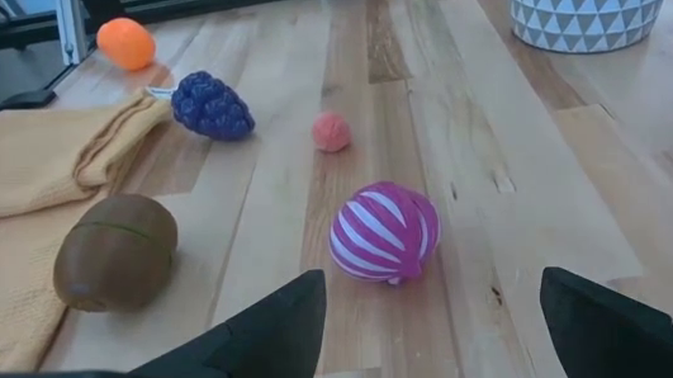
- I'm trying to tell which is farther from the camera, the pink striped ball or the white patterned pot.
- The white patterned pot
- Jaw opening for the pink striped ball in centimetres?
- 4.9 cm
